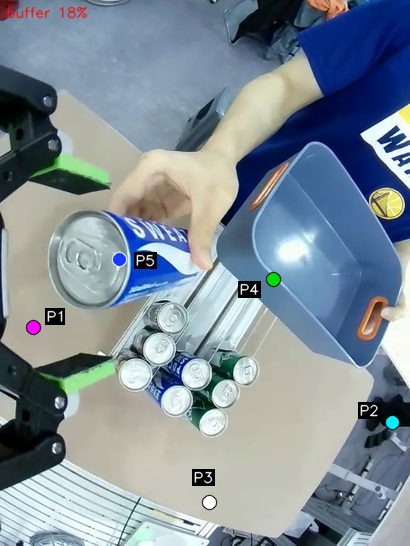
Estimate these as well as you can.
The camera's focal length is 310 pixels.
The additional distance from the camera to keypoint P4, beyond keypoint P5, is 16.4 centimeters.
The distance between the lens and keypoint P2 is 194.3 centimeters.
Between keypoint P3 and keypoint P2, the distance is 212.3 centimeters.
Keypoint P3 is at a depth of 59.7 centimeters.
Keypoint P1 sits 50.2 centimeters from the camera.
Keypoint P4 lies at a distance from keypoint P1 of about 43.5 centimeters.
